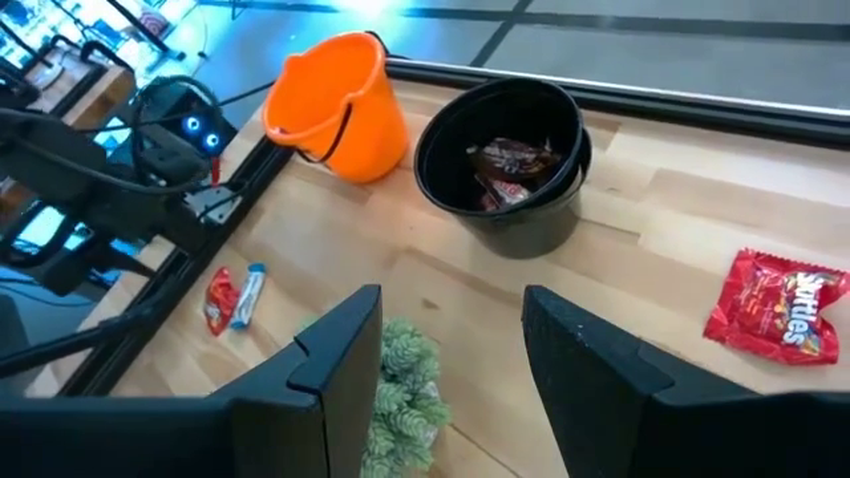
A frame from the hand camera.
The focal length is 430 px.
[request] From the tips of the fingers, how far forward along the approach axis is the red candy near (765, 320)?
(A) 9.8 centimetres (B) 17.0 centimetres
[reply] B
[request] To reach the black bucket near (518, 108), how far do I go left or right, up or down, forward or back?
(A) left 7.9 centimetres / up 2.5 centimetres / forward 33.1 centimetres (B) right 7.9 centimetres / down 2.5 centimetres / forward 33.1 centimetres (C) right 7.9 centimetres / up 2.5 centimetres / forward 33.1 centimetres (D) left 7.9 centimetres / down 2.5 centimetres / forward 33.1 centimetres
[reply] C
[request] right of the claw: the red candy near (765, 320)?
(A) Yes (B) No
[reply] A
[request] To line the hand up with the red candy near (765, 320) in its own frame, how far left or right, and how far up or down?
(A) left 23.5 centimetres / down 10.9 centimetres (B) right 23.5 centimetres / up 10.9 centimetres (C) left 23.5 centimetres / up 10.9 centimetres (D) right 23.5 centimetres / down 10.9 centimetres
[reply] D
